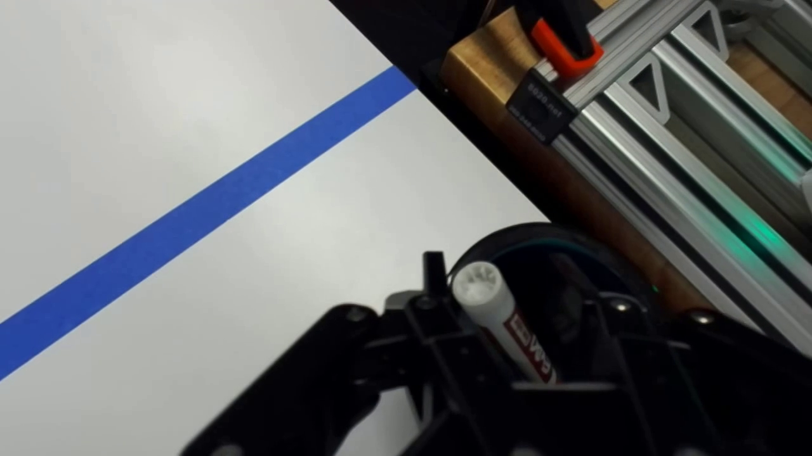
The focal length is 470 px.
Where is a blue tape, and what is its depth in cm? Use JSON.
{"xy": [94, 287], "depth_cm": 23.9}
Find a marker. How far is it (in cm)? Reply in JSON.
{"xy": [480, 290], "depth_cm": 16.8}
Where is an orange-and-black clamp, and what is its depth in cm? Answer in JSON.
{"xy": [568, 48], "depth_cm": 26.1}
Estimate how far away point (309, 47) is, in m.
0.313
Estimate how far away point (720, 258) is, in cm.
25.3
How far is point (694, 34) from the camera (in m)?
0.301
